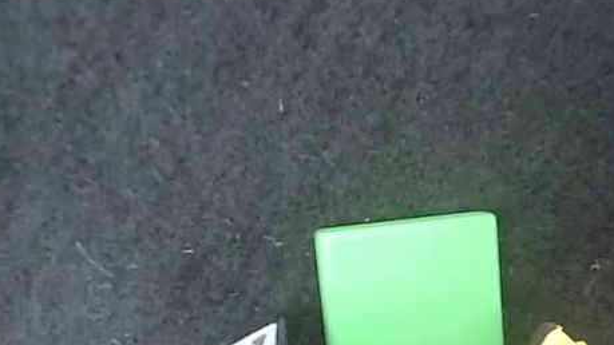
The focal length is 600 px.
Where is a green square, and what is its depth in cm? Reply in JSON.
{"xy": [407, 302], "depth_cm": 12.6}
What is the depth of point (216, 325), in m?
0.13
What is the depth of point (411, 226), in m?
0.12
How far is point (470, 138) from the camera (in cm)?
13.4
